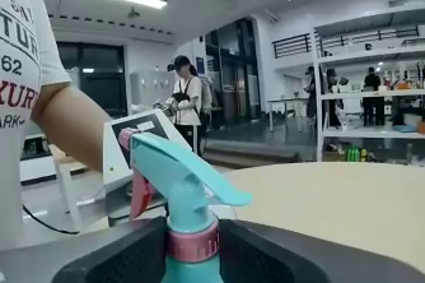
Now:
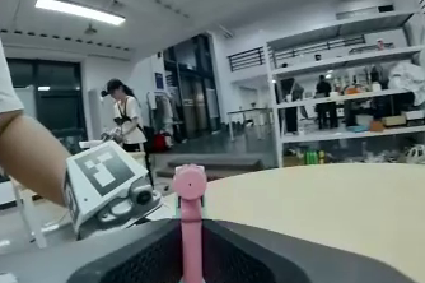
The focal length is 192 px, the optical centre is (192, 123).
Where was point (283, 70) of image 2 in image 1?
[330, 59]
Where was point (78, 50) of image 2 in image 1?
[121, 33]
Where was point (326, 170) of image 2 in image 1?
[364, 168]
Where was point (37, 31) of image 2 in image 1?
[81, 15]
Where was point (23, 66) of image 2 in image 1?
[68, 49]
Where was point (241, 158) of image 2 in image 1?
[279, 149]
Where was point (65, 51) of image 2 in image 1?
[109, 35]
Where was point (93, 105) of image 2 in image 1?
[135, 87]
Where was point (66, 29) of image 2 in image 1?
[110, 13]
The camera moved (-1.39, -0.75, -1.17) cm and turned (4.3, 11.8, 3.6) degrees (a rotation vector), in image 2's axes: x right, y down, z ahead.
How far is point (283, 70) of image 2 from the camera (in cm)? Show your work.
In image 1: (330, 59)
Lens distortion: too large to triangulate
Depth by eye ≈ 216.9 cm
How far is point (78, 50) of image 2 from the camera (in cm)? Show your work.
In image 1: (121, 33)
Lens distortion: too large to triangulate
Depth by eye ≈ 344.9 cm
